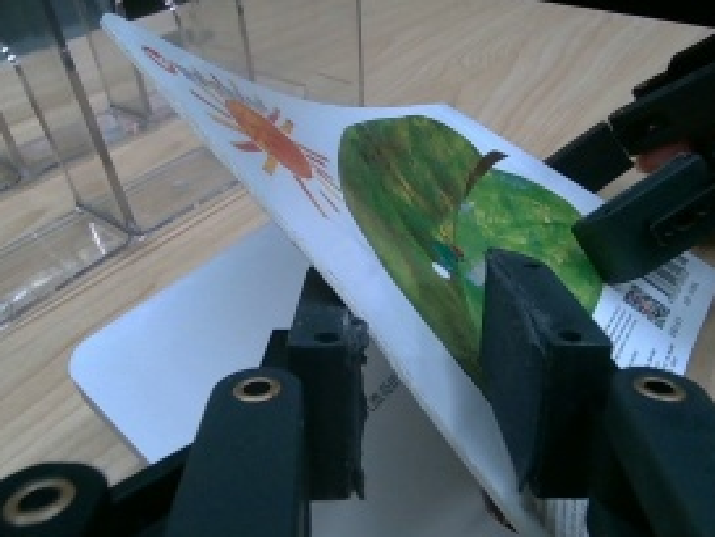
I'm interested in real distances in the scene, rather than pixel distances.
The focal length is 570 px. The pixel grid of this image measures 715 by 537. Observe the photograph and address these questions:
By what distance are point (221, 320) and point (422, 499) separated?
0.077 metres

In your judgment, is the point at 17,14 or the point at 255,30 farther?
the point at 255,30

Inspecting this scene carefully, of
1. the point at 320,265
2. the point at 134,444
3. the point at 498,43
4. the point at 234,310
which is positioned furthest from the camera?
the point at 498,43

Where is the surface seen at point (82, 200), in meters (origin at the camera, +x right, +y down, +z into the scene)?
(-0.129, -0.032, 0.267)

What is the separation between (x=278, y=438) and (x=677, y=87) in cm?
21.5

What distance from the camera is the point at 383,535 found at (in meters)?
0.108

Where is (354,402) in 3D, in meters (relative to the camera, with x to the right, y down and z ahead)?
(0.000, 0.018, 0.077)

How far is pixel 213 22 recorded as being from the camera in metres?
0.263

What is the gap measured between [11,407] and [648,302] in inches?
8.46

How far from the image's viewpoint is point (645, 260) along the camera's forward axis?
16.8 centimetres

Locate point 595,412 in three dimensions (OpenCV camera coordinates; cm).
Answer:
(3.0, 1.8, 7.2)

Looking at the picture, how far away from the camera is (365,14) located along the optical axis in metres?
0.513

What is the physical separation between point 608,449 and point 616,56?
0.418 metres

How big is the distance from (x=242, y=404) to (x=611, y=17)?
0.528 metres

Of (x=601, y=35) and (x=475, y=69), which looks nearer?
(x=475, y=69)

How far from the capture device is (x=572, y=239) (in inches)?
7.29

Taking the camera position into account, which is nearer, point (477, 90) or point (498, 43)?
point (477, 90)

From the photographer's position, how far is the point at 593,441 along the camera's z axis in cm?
7.2

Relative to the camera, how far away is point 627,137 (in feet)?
0.741

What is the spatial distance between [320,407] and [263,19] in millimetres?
247

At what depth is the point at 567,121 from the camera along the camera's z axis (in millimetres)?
334

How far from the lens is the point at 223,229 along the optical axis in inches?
10.45

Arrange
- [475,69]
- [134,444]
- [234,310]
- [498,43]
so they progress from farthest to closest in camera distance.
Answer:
[498,43]
[475,69]
[234,310]
[134,444]
